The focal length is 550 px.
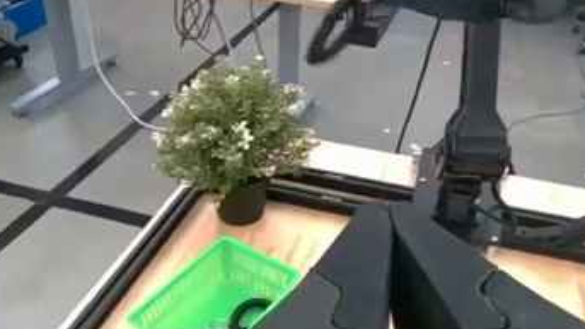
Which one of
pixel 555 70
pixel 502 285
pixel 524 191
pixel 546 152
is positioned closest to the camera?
pixel 502 285

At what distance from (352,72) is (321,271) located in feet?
10.656

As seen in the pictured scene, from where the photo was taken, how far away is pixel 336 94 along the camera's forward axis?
3017 mm

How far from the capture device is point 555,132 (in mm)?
2749

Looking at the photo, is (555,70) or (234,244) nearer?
(234,244)

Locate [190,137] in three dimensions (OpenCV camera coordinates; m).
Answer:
(-0.117, -0.033, 0.654)

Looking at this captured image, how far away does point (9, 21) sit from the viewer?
313.5 centimetres

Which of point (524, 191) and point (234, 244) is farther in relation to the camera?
point (524, 191)

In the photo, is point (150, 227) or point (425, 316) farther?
point (150, 227)

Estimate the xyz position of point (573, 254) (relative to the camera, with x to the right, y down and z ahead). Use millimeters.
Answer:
(379, 122, 719)

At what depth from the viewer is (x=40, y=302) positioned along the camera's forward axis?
177.7 centimetres

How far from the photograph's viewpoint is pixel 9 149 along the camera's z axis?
2476mm

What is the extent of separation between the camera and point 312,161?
0.884 metres

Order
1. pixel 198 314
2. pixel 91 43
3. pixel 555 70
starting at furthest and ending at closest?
1. pixel 555 70
2. pixel 91 43
3. pixel 198 314

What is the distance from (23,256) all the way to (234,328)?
61.56 inches

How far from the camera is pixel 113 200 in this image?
2198 mm

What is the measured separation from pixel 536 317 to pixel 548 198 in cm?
85.2

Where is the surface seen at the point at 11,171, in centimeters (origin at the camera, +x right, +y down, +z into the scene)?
(-114.0, 2.4, 234.5)

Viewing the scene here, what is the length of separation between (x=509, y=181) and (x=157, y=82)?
8.189 ft

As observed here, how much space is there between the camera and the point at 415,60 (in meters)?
3.447

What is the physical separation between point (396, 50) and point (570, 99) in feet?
3.678

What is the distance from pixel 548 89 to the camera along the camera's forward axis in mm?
3148

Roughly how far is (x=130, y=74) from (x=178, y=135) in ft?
8.594
